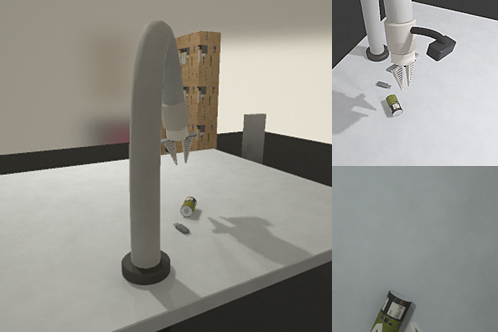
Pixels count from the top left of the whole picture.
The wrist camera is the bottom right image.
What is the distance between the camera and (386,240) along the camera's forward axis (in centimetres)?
25.9

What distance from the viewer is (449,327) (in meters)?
0.294

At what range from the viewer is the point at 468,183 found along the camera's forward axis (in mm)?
285

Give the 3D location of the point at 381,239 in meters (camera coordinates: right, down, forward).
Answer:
(-0.045, -0.013, 0.257)

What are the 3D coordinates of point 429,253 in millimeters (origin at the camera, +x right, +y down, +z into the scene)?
(20, 7, 277)

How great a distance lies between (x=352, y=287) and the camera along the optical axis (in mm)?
251

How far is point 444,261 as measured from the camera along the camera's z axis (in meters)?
0.284

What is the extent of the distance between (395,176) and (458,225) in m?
0.110

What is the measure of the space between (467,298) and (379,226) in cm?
16.9

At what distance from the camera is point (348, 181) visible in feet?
0.789

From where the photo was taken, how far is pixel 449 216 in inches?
11.06

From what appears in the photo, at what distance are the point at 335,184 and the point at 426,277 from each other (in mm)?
173

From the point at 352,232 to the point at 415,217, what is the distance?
0.087 m

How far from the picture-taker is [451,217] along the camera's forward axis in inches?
11.10
